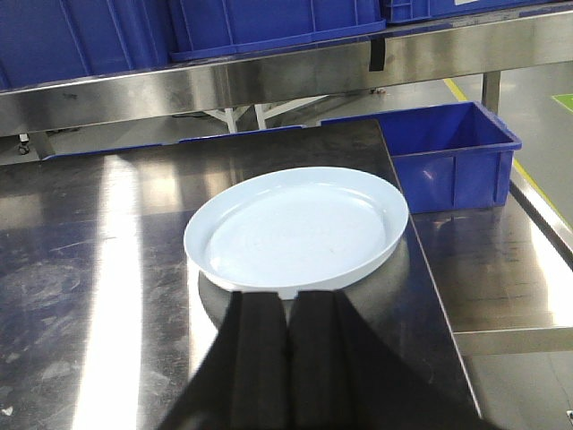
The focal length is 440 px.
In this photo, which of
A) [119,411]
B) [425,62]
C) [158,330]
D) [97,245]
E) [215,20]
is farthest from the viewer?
[215,20]

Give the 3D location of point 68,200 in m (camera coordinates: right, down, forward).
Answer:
(-0.255, 0.001, 0.526)

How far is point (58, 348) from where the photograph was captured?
0.305 m

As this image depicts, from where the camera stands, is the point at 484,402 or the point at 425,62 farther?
the point at 484,402

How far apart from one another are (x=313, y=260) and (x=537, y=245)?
32.77 inches

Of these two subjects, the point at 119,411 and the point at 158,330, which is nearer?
the point at 119,411

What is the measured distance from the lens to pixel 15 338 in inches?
12.61

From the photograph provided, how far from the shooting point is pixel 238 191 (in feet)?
1.428

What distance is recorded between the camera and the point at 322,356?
0.086 m

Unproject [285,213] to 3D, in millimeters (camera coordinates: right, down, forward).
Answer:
(0, 13, 407)

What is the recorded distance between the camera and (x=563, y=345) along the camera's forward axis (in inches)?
29.96

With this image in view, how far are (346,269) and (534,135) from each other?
2259 millimetres

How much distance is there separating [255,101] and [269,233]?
267mm

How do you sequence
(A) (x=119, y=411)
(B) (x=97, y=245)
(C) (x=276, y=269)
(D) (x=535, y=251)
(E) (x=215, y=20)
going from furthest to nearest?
1. (D) (x=535, y=251)
2. (E) (x=215, y=20)
3. (B) (x=97, y=245)
4. (C) (x=276, y=269)
5. (A) (x=119, y=411)

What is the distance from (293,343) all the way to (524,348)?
82.5cm

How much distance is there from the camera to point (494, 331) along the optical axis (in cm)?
75.9

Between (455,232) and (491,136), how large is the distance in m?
0.283

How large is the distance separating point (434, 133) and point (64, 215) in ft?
3.666

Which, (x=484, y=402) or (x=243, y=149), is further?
(x=484, y=402)

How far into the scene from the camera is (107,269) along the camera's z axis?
0.381 m

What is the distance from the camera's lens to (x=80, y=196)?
1.734 ft

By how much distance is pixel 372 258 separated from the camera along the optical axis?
302mm

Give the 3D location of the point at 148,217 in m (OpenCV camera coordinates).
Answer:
(-0.141, 0.018, 0.456)
